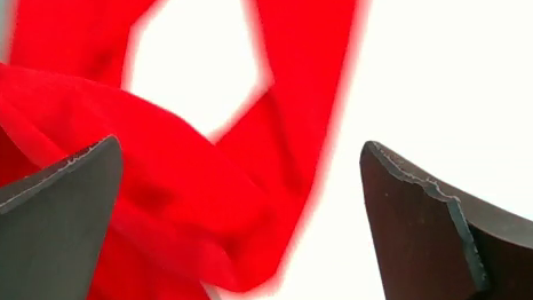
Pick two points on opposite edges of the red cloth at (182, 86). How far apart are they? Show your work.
Real span ~ 34.3 cm
Opposite edges: (11, 48), (329, 120)
Span in the image = sqrt((329 - 11)**2 + (120 - 48)**2) = 326 px
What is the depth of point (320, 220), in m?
0.405
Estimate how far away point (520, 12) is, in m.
0.480
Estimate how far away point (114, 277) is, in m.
0.380
